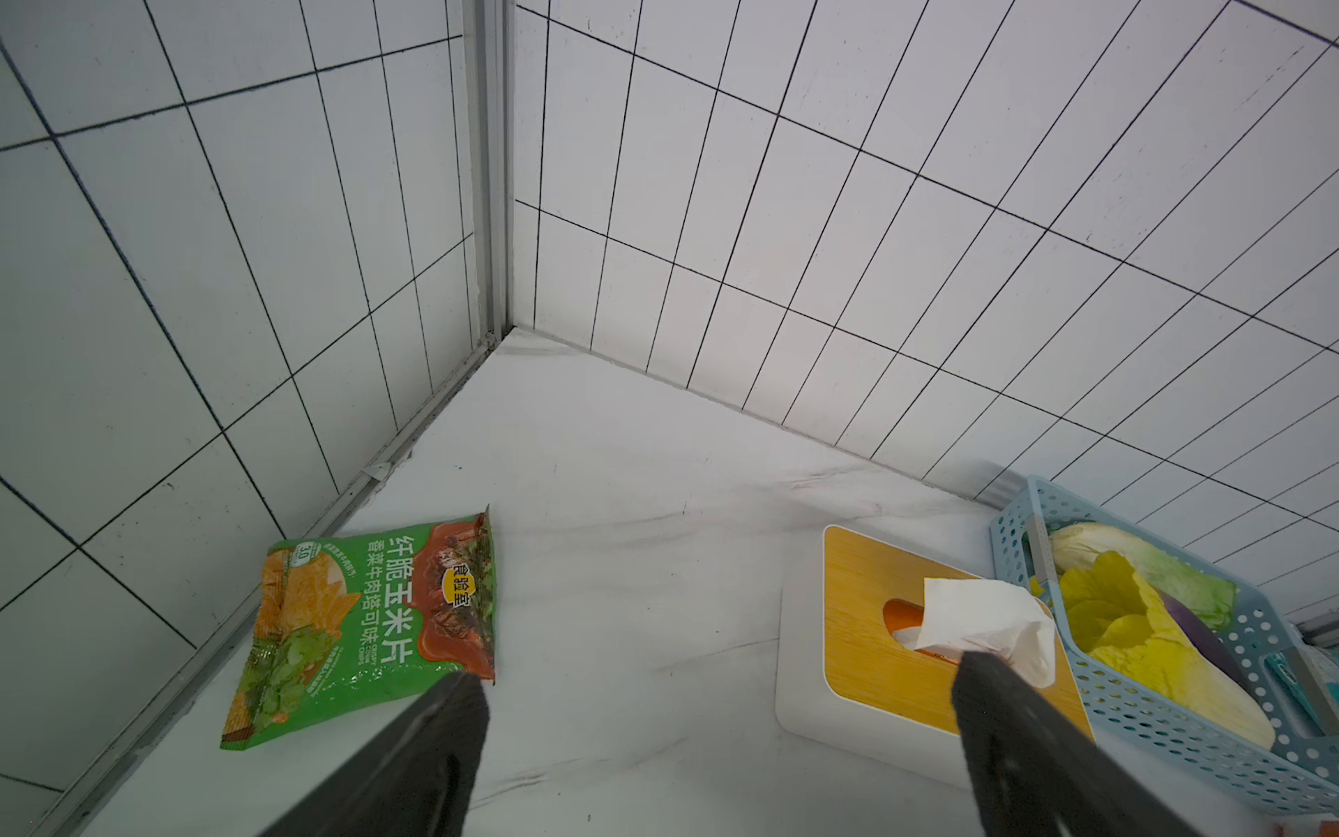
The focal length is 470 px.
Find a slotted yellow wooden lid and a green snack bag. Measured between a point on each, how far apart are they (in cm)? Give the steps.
Slotted yellow wooden lid: pixel (899, 681), depth ≈ 32.1 cm
Green snack bag: pixel (374, 617), depth ≈ 30.7 cm
Offset in the image plane ≈ 35.3 cm
Depth offset = 32.1 − 30.7 = 1.4 cm
Distance = √(offset in the image plane² + depth offset²) = √(35.3² + 1.4²) = 35.3 cm
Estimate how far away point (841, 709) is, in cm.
31.6
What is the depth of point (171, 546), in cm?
29.7
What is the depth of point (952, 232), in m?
0.45
